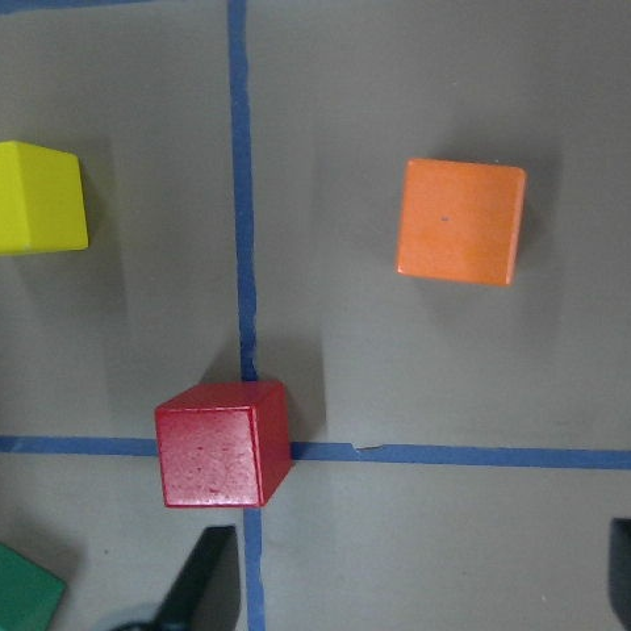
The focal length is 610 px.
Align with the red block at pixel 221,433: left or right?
Left
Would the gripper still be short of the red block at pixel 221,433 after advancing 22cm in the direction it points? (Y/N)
N
